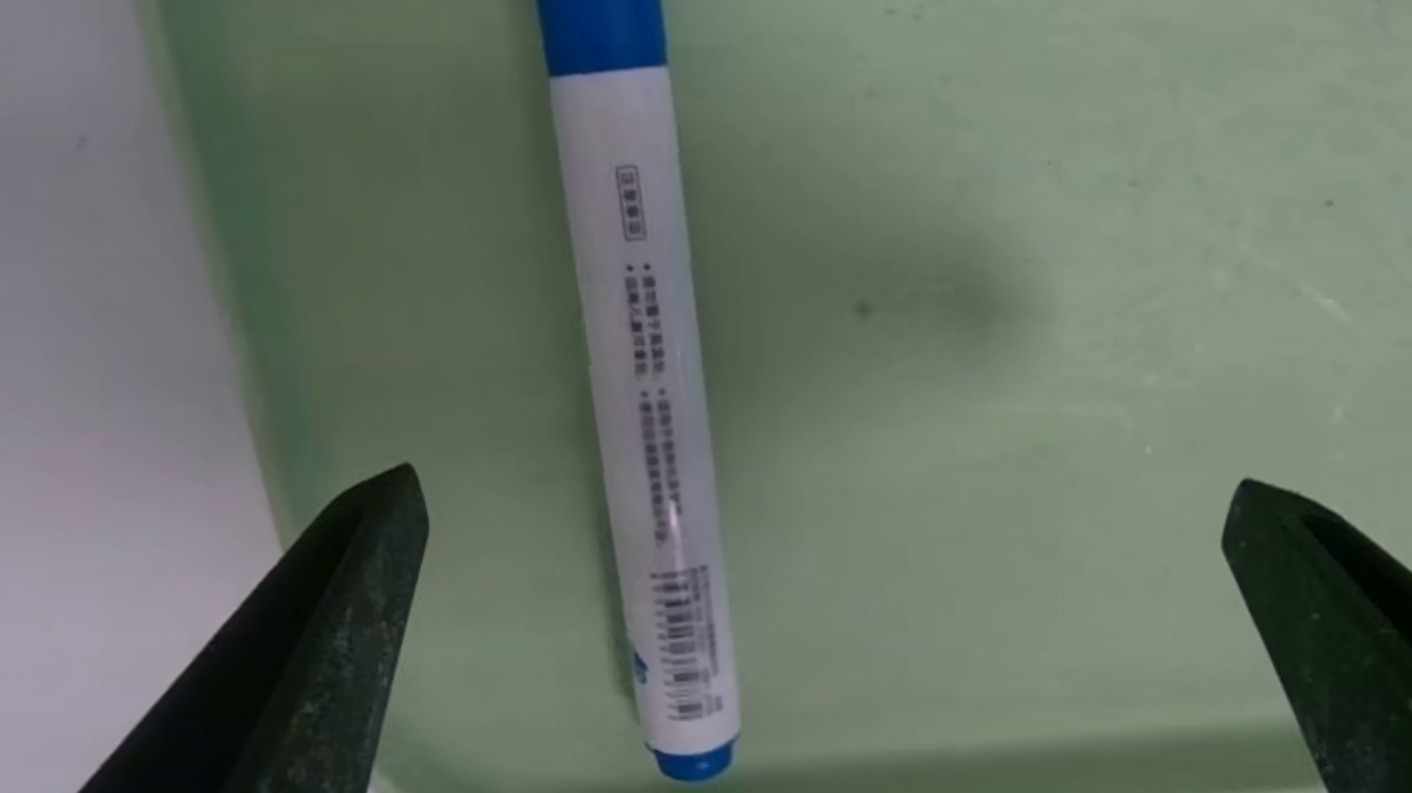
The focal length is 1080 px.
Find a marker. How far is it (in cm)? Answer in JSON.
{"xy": [648, 389], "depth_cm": 14.8}
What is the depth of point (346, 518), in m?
0.109
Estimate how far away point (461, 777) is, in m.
0.188
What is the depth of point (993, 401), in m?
0.165
